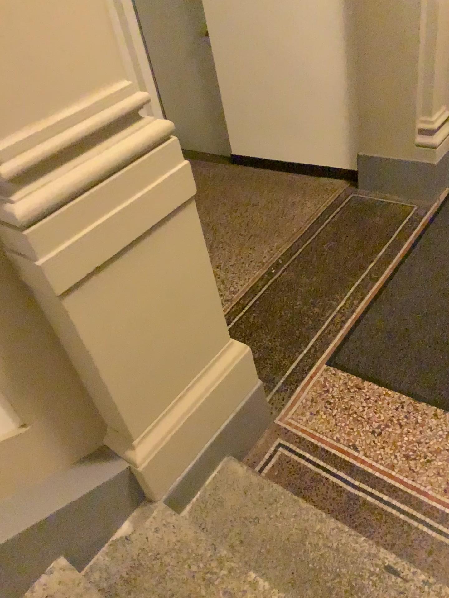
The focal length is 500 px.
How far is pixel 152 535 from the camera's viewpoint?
5.34 ft

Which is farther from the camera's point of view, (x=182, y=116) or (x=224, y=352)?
(x=182, y=116)

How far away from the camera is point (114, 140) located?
1.27 m

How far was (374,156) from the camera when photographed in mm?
3365

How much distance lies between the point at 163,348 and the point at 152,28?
138 inches

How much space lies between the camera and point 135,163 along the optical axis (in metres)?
1.29

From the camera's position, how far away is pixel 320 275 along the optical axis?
291 cm

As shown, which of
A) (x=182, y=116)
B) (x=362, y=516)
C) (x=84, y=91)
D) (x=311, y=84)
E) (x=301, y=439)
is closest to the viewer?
(x=84, y=91)

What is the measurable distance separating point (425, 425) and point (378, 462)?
26 cm

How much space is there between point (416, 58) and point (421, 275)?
1.25 m

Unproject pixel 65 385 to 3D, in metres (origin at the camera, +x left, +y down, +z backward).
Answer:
(0.48, 0.28, -1.50)

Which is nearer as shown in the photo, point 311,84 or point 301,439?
point 301,439

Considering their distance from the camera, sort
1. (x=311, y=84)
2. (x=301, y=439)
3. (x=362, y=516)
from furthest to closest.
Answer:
1. (x=311, y=84)
2. (x=301, y=439)
3. (x=362, y=516)

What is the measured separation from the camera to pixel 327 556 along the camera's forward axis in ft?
5.27

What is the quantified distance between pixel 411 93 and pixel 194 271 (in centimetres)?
213

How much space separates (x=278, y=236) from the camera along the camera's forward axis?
3311 mm

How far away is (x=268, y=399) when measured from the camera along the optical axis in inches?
88.5

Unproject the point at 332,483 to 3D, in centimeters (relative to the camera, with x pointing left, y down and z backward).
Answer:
(-42, 74, -192)

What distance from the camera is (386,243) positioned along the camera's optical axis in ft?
9.91

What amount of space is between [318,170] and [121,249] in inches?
111

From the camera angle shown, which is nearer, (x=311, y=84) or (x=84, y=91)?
(x=84, y=91)

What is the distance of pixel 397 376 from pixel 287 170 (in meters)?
2.22

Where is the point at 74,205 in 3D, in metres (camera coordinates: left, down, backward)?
(0.35, -0.21, -1.18)
